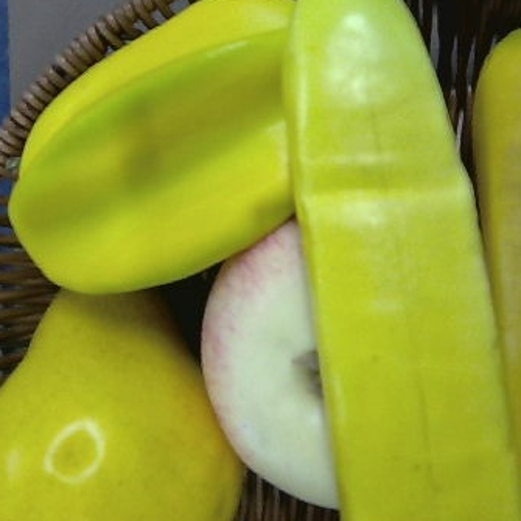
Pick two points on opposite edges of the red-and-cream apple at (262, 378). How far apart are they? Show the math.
Physical size ≈ 5.6 cm
Opposite edges: (245, 251), (277, 485)
Size in pixels = √((277 − 245)² + (485 − 251)²) = 236 px
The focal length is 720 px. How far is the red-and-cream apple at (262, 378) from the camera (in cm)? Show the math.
Distance = focal length × physical size / size in pixels = 720 × 5.6 / 236 = 17.1 cm
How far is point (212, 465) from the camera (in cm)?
18.2
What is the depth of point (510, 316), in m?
0.151
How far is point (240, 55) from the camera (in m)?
0.172
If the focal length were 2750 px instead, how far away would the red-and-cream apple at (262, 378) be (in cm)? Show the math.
Distance = focal length × physical size / size in pixels = 2750 × 5.6 / 236 = 65.3 cm
